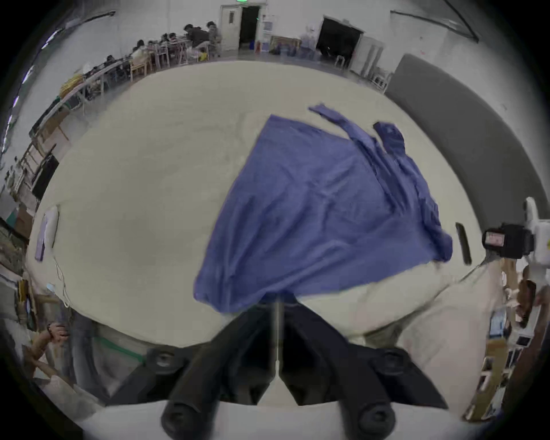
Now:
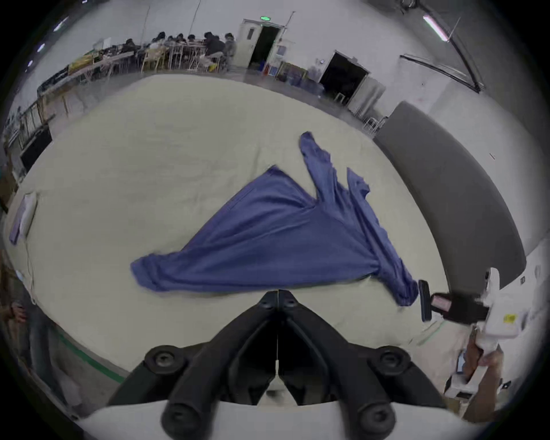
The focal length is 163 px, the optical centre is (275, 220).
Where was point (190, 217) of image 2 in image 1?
[228, 175]
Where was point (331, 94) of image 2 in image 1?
[331, 58]
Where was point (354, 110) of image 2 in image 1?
[358, 70]
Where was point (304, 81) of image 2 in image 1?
[299, 50]
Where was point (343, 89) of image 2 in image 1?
[342, 52]
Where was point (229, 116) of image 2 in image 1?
[240, 88]
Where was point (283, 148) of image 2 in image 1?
[301, 107]
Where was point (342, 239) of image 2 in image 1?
[378, 181]
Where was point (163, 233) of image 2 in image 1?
[204, 194]
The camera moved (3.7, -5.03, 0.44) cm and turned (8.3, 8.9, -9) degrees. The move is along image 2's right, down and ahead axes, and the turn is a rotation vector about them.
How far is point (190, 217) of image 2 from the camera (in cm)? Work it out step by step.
Match in image 1: (228, 175)
Lens distortion: too large to triangulate
Depth ~ 26.5 cm
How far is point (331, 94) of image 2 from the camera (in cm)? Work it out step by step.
Match in image 1: (331, 58)
Lens distortion: too large to triangulate
Depth ~ 543.0 cm
